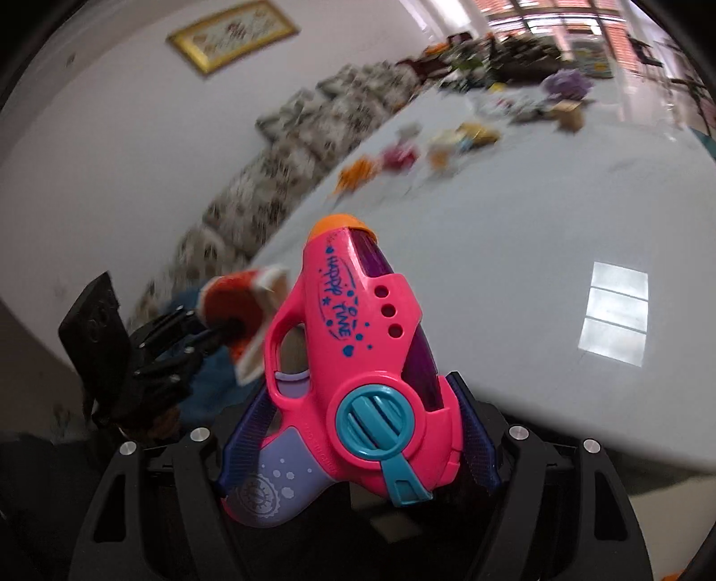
Q: Figure out whether the spot at pixel <347, 123> or the spot at pixel <334, 377> is nearer the camera.
A: the spot at pixel <334, 377>
Q: So how far away from us is the pink toy gun at <353, 357> in this picture?
A: about 8.7 centimetres
Q: Find which of the spot at pixel <371, 472> and the spot at pixel <486, 303> lies farther from the camera.
A: the spot at pixel <486, 303>
Q: Which one is deeper in the image, the spot at pixel <136, 357> or the spot at pixel <192, 130>?
A: the spot at pixel <192, 130>
Q: For this image, determine the depth of the spot at pixel <272, 141>.
A: about 146.8 centimetres
Q: What is the true 3D distance from the spot at pixel <347, 123> to the pink toy gun at <353, 357>?
A: about 196.9 centimetres
